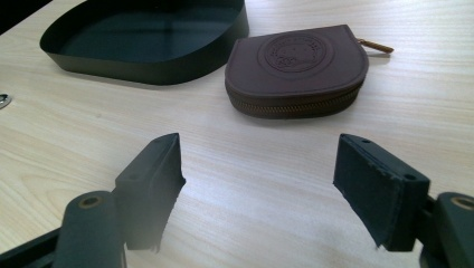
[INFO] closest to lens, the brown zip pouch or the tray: the brown zip pouch
